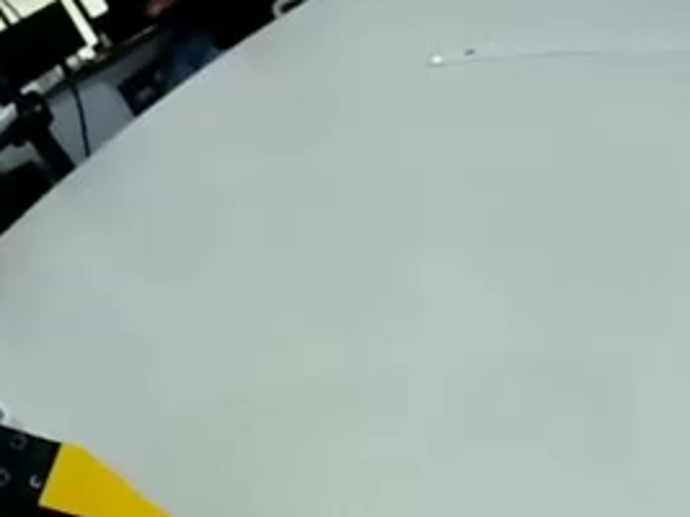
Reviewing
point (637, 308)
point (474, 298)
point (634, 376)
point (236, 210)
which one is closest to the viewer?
point (634, 376)

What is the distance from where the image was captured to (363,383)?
19.7cm

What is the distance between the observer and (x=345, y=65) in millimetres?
554

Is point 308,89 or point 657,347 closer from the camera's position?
point 657,347

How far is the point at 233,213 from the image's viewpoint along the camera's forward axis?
13.92 inches

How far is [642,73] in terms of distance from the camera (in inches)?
13.12

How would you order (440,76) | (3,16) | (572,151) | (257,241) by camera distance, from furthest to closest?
(3,16) > (440,76) > (257,241) > (572,151)

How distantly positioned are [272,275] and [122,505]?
6.40 inches

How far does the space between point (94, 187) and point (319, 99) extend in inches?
10.17

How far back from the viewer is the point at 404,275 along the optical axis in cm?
24.2

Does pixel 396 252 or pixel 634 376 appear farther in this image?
pixel 396 252

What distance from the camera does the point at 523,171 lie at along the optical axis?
0.279 meters

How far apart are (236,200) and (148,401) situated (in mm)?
176

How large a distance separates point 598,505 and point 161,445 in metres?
0.164

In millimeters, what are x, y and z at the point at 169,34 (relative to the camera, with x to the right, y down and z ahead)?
(-617, -869, 1882)

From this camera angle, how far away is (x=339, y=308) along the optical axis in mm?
237

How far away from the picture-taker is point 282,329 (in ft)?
0.781

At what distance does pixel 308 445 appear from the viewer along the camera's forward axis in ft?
0.594

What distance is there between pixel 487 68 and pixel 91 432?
1.272ft

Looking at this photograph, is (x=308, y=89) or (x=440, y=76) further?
(x=308, y=89)

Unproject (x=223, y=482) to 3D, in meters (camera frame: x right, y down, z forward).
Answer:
(-0.041, 0.079, 0.178)

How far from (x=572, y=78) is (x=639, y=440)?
0.954 feet

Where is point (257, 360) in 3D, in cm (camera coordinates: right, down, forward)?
(-3.7, 4.3, 22.7)
